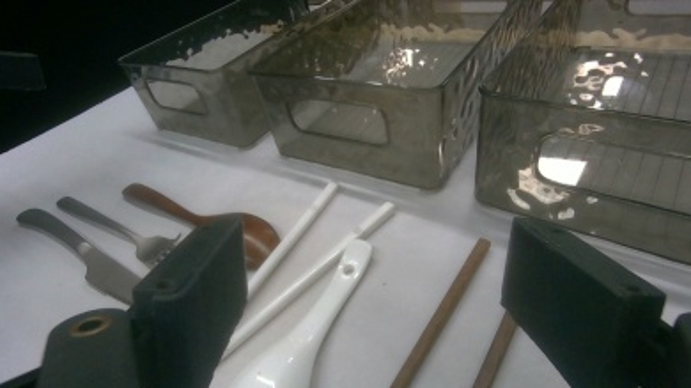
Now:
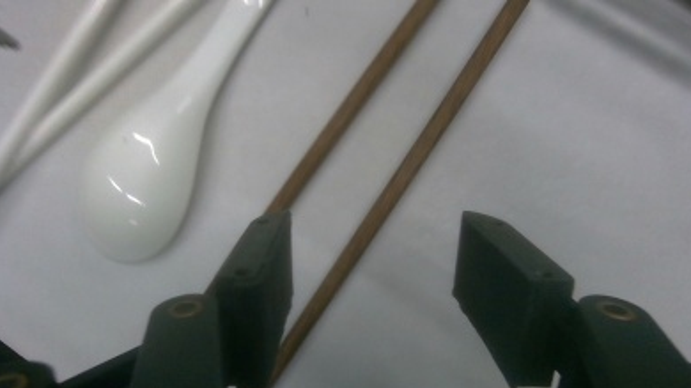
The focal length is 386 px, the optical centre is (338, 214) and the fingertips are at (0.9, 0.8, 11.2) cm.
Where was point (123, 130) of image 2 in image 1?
[252, 372]
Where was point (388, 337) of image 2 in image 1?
out of view
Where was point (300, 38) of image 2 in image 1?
[380, 300]
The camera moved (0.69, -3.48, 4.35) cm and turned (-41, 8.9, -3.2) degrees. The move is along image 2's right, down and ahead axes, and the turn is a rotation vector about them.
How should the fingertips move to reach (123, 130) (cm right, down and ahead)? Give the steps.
Same point in image 1: (252, 372)
Lens distortion: small
Without the rotation = (252, 372) rotated by (41, -8.9, 3.2) degrees = (185, 76)
Shift in x = 185 − 123 = 62 px
Pixels from centre = 185 − 338 = -153 px
Depth = (focal length × move right − pixels from centre × move ahead) / shift = (386 × 0.69 − (-153) × 4.35) / 62 = (266.34 − (-665.55)) / 62 = 931.89 / 62 = 15.0 cm
Right of the camera = (x − centre x) × depth / focal length = (123 − 338) × 15.0 / 386 = -8.4 cm
Down from the camera = (y − centre y) × depth / focal length = (130 − 214) × 15.0 / 386 = -3.3 cm
Offset = (right, down, depth) − fingertips = (-8.4, -3.3, 15.0) − (0.9, 0.8, 11.2) = (-9.3, -4.1, 3.8) cm
Between the fingers? no
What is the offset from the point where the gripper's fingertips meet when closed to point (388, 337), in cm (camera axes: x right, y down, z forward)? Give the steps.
Same point in image 1: out of view, so can't triangulate
Depth by eye ≈ 13.5 cm
Right of the camera = (x − centre x) × depth / focal length = (388 − 338) × 13.5 / 386 = 1.7 cm
Down from the camera = (y − centre y) × depth / focal length = (337 − 214) × 13.5 / 386 = 4.3 cm
Offset = (right, down, depth) − fingertips = (1.7, 4.3, 13.5) − (0.9, 0.8, 11.2) = (0.8, 3.5, 2.3) cm
Between the fingers? no
